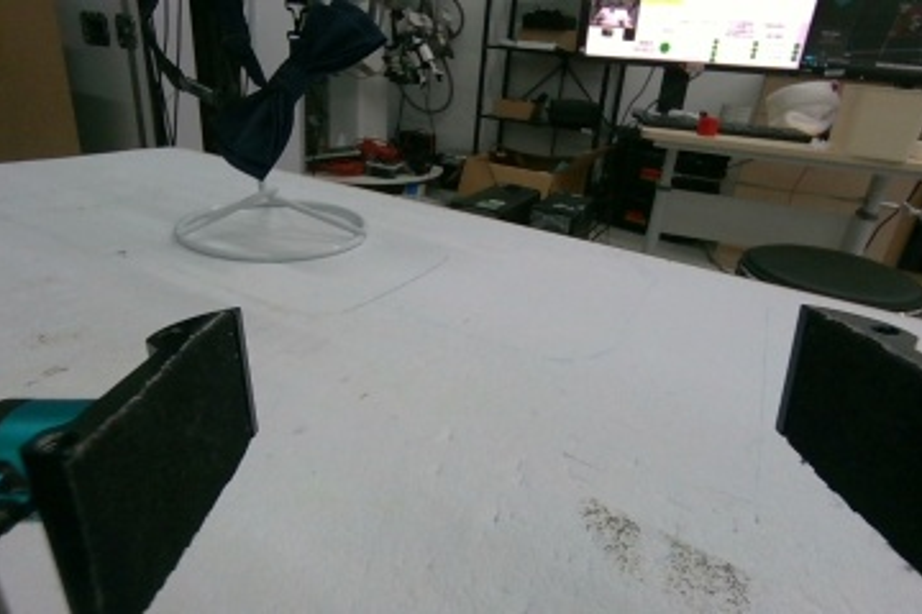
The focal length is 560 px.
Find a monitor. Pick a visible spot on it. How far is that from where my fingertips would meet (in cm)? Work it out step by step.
Where the fingertips would meet: pixel (499, 338), depth ≈ 11.2 cm
Monitor: pixel (713, 31), depth ≈ 150.8 cm
Ahead = object depth − fingertip depth = 150.8 − 11.2 = 139.6 cm
Right of the fingertips ≈ 69.3 cm
Down from the fingertips ≈ -75.5 cm
Distance = √(ahead² + right² + down²) = √(139.6² + 69.3² + (-75.5)²) = 173.2 cm
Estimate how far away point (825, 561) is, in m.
0.172
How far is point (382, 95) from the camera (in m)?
3.208
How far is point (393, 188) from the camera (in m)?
2.931
